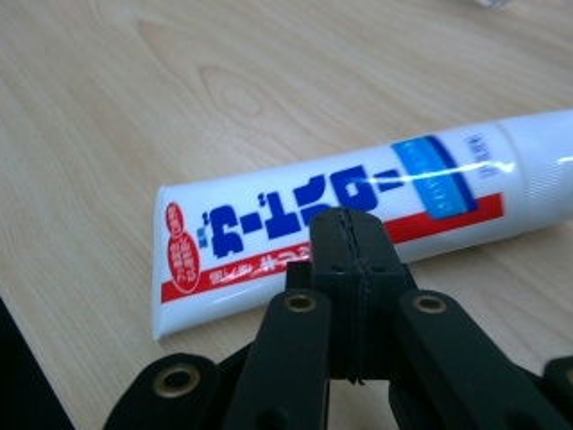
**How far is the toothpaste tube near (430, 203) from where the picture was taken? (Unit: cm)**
About 11.9 cm from the camera.

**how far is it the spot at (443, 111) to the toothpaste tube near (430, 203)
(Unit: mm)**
Roughly 65 mm in a straight line.

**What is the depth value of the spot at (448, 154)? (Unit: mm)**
It's about 119 mm away.

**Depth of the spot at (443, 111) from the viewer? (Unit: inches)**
6.4 in.

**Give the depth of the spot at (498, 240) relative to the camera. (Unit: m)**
That's 0.137 m.

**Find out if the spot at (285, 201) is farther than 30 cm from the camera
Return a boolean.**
False

